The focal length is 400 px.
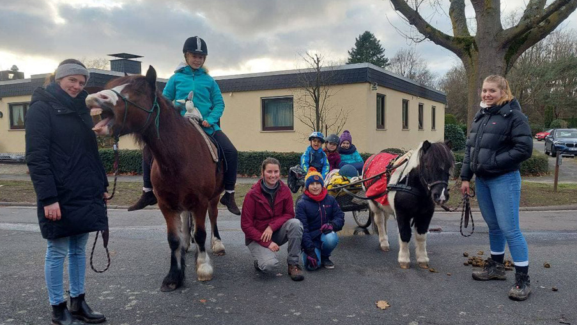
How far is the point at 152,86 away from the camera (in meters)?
3.96

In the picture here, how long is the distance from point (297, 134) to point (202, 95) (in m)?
13.4

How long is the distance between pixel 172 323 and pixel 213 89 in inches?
119

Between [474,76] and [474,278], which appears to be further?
[474,76]

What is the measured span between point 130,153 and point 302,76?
7.86 metres

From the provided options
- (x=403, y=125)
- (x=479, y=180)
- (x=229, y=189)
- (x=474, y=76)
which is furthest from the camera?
(x=403, y=125)

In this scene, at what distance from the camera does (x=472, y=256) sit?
5546mm

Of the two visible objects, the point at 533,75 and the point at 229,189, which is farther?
the point at 533,75

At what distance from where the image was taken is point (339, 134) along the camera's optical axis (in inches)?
712

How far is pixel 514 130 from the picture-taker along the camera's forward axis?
4.02 meters

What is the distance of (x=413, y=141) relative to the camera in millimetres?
23047

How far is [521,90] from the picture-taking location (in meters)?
42.8

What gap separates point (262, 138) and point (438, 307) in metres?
15.7

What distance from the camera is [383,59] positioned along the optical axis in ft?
176

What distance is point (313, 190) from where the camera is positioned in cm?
508

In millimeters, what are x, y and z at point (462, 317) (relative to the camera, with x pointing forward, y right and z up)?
(3592, 1557, -1378)

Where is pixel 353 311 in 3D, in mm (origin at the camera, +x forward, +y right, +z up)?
(3729, 598, -1383)

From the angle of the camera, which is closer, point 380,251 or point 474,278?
point 474,278

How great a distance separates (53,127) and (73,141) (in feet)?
0.59

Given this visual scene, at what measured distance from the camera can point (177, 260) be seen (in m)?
4.43

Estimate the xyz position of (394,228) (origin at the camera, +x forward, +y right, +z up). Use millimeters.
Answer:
(7555, 1985, -1227)

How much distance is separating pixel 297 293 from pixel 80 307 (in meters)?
2.04

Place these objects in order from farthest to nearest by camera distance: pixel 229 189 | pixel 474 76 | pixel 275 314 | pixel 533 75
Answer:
pixel 533 75, pixel 474 76, pixel 229 189, pixel 275 314
